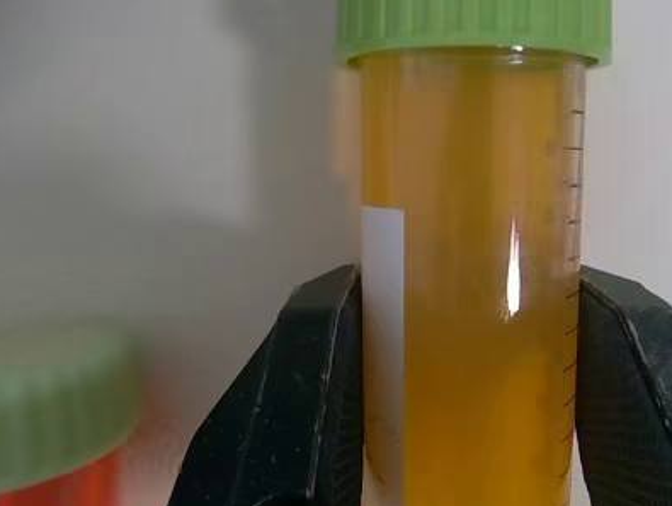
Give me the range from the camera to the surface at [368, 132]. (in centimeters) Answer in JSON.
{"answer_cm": 9}
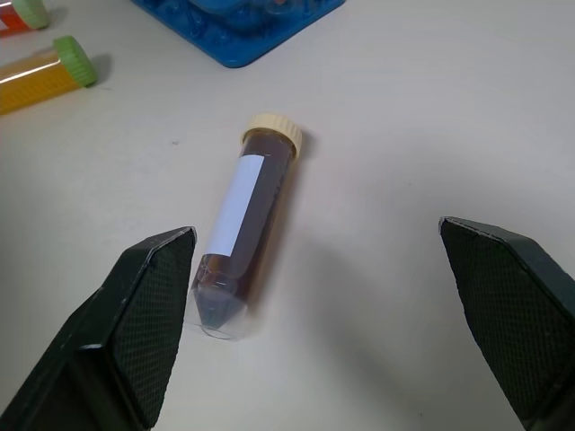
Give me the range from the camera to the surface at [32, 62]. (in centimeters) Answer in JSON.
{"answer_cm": 25}
